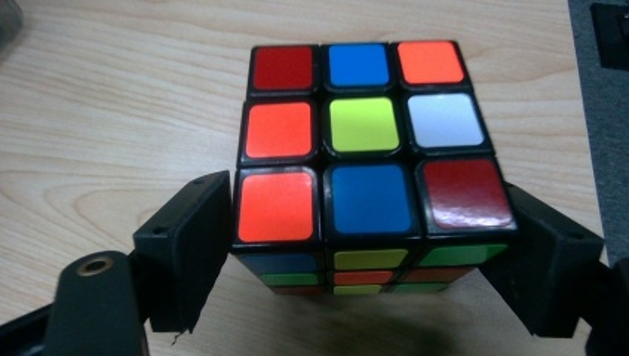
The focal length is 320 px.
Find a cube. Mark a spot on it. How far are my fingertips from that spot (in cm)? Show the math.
Where the fingertips would meet: pixel (339, 196), depth ≈ 11.2 cm
Cube: pixel (364, 119), depth ≈ 6.7 cm
Forward = object depth - fingertip depth = 6.7 - 11.2 = -4.5 cm
Right of the fingertips ≈ 0.2 cm
Down from the fingertips ≈ -1.9 cm
Total distance = √(forward² + right² + down²) = √((-4.5)² + 0.2² + (-1.9)²) = 4.9 cm
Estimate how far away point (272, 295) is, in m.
0.111
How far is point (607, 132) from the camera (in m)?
0.868
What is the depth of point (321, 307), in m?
0.108
